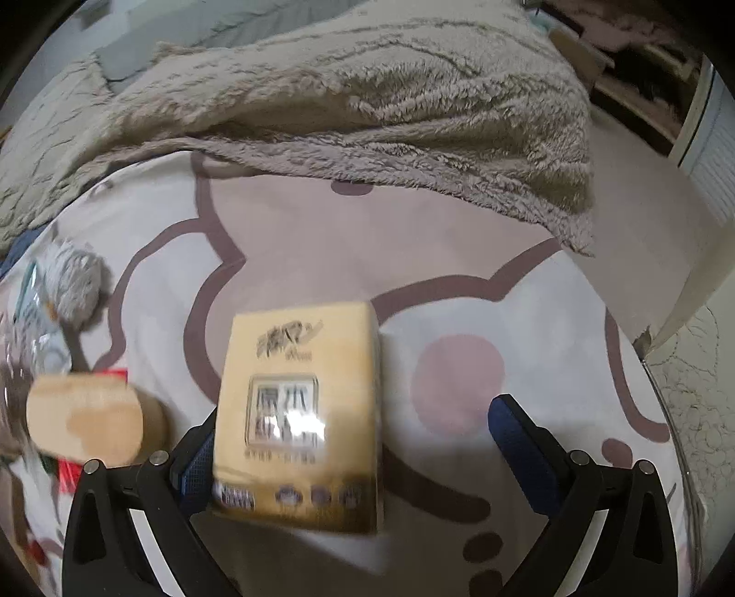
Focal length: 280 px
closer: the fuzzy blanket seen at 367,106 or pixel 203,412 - pixel 203,412
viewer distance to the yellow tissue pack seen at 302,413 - 8 centimeters
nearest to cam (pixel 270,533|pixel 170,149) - pixel 270,533
